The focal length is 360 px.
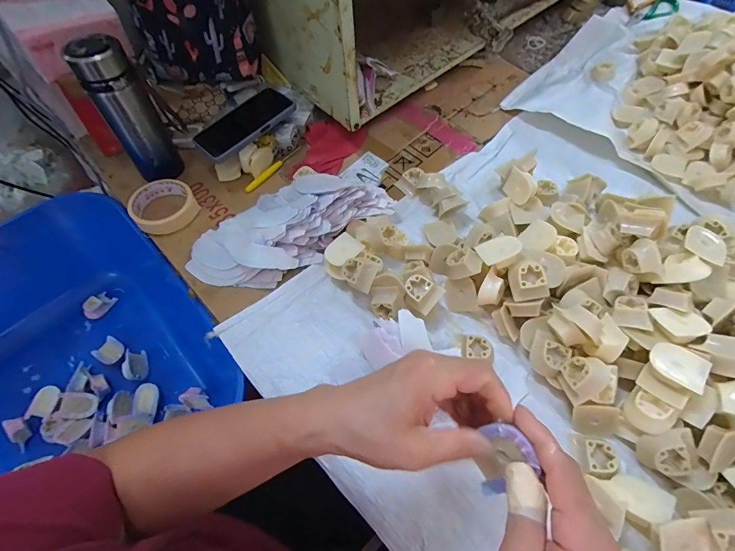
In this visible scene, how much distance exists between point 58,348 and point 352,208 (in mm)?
657

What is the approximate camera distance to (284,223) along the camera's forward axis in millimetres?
491

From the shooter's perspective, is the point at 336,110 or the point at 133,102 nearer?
the point at 133,102

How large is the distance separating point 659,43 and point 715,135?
0.855 feet

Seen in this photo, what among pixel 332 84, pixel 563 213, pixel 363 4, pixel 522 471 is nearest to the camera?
pixel 522 471

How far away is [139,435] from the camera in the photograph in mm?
283

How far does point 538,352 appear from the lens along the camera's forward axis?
0.414 m

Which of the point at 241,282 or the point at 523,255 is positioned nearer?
the point at 523,255

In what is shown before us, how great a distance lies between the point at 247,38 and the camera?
55.9cm

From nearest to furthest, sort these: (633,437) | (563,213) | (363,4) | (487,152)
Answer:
(633,437)
(563,213)
(487,152)
(363,4)

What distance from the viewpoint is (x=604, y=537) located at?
19.1 centimetres

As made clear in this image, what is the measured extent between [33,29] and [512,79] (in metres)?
0.747

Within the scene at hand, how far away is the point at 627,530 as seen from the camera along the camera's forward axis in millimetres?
357

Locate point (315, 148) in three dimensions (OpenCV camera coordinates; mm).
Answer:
(-90, -219, 620)

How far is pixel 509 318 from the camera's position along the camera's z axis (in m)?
0.440

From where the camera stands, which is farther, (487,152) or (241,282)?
(487,152)

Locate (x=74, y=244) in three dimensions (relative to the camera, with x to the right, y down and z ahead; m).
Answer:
(-0.593, -0.063, 0.727)

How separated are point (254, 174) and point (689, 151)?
2.308 feet

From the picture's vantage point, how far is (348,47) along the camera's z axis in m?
0.479

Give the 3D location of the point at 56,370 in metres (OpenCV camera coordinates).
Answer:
(-0.600, 0.184, 0.694)

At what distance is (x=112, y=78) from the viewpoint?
1.534 ft

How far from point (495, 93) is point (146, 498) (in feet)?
2.510

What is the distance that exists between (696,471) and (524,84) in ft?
2.129
